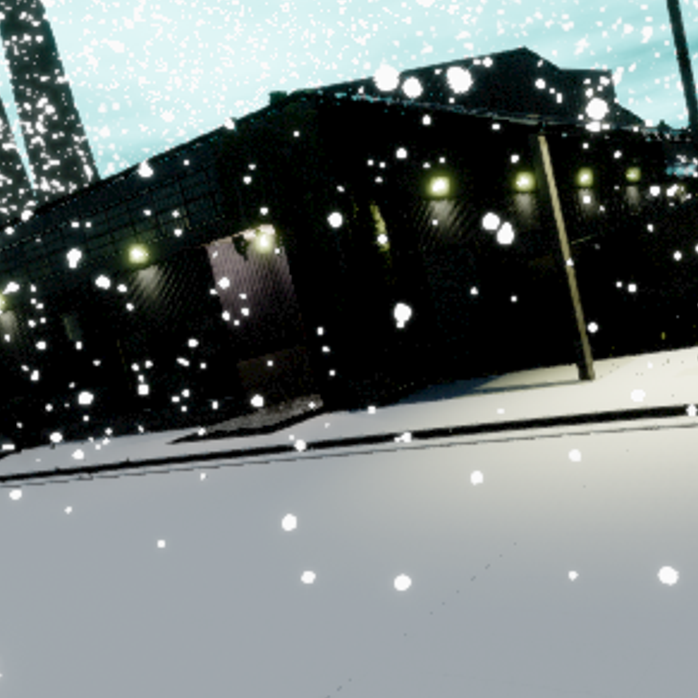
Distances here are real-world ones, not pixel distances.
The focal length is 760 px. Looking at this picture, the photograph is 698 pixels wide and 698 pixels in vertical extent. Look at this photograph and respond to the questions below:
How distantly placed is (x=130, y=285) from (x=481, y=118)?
13942 mm

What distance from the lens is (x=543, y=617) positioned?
21.3 feet

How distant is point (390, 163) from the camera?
2116cm

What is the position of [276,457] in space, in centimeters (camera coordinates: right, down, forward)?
(-140, 235, 1726)

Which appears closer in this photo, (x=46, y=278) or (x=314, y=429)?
(x=314, y=429)

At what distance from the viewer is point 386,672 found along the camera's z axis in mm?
6413

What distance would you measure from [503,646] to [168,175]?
19.6m

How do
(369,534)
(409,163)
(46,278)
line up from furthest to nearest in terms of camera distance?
(46,278)
(409,163)
(369,534)

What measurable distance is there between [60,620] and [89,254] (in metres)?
18.5

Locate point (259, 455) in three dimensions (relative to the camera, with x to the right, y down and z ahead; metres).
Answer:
(-1.83, 2.40, 18.09)

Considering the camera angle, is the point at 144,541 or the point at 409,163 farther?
the point at 409,163

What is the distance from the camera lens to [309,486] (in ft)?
46.0

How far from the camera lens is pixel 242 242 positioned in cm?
2377

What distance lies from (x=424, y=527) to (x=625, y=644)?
4.40 meters

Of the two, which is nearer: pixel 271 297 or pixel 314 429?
pixel 314 429

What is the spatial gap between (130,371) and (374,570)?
64.2ft

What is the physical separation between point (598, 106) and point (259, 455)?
13320 mm

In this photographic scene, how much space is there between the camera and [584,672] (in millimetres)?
5442

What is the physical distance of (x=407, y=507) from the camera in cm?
1095

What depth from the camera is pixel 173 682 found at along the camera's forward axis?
7.54 metres

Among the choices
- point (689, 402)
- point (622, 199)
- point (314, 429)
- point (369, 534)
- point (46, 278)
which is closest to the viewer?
point (369, 534)

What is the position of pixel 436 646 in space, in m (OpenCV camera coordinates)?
(0.79, 2.56, 6.60)

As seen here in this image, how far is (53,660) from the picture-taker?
29.6 ft
